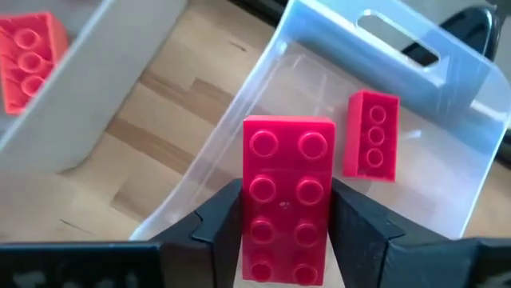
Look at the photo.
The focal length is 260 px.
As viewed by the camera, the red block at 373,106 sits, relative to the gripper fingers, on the right.
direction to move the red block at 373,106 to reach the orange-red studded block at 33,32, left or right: left
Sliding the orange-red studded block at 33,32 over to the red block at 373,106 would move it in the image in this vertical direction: down.
